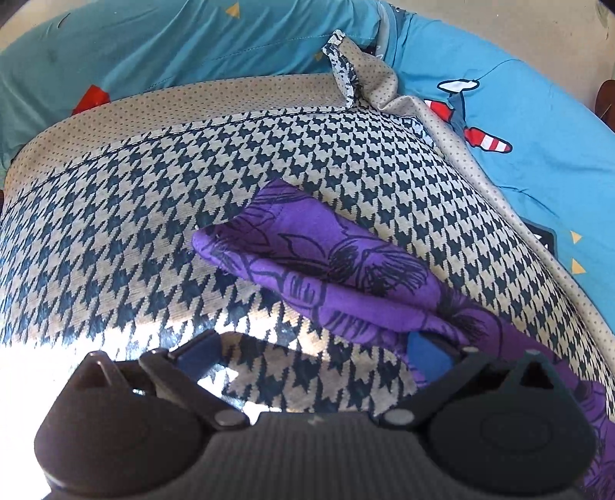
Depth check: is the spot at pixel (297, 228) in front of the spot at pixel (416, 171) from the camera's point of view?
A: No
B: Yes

B

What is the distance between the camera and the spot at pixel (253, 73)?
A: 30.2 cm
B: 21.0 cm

A

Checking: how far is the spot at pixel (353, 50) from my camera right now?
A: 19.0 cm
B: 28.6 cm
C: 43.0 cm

B

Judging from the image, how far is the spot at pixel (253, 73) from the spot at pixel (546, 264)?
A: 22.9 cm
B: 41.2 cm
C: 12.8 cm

B

